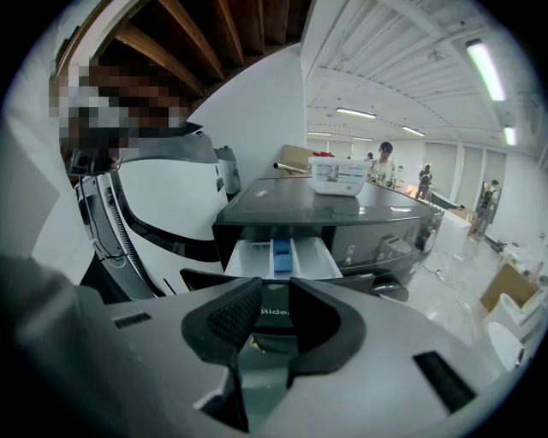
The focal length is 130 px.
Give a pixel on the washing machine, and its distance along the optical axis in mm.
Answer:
(377, 205), 252 mm

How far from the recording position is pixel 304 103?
3.957 feet

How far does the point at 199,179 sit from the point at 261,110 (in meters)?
1.35

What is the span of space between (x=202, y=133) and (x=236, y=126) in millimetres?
1063

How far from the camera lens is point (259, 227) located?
0.20m

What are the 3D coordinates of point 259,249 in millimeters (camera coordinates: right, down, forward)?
(-28, 57, 217)

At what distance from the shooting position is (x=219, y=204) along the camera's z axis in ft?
1.67

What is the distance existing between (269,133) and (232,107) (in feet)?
1.71

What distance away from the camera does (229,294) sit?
0.07 m

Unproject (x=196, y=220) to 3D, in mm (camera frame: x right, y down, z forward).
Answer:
(-265, 13, 389)

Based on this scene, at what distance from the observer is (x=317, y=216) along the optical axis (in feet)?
0.70

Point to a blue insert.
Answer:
[280, 256]

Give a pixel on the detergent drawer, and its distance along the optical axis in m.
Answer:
(248, 257), 0.203 m

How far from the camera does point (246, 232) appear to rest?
209mm

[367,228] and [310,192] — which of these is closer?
[367,228]

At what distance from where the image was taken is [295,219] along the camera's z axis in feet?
0.68

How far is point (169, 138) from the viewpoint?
29.7 centimetres

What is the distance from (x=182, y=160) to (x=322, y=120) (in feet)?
15.04

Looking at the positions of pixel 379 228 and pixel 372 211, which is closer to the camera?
pixel 379 228

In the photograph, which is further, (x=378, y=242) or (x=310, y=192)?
(x=310, y=192)
